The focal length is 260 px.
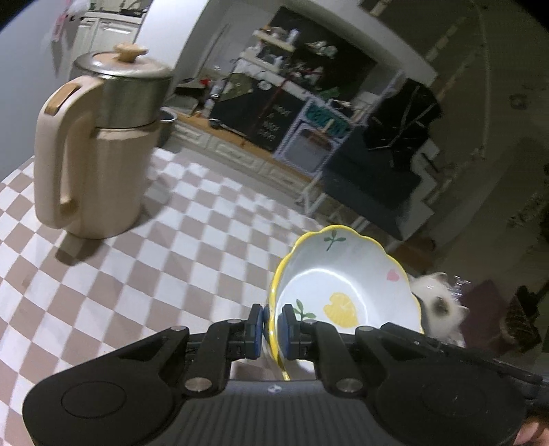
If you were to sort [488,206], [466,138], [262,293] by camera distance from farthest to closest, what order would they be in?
[488,206], [466,138], [262,293]

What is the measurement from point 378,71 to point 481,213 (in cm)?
193.6

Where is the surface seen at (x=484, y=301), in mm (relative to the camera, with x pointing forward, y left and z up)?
(1815, -2019, -484)

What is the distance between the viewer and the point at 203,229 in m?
0.396

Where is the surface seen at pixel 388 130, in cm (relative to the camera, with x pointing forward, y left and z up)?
(163.1, -85.6, 90.0)

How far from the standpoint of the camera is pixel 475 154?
5.468 ft

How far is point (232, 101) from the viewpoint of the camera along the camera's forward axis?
1.697 m

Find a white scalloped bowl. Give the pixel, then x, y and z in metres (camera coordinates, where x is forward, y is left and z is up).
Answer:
[347,278], at (0.213, -0.063, -0.023)

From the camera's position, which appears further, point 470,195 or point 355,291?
point 470,195

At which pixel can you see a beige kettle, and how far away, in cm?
(93, 154), 19.7 cm

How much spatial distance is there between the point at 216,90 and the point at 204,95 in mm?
148

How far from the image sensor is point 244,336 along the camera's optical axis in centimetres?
10.4

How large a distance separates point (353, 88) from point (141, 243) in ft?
7.193

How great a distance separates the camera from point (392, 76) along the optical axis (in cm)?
141.9

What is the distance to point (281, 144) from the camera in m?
1.879

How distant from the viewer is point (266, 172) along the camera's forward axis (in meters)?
2.026

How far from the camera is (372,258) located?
8.30 inches

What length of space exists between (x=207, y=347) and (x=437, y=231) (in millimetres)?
3336

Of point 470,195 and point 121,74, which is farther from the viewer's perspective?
point 470,195
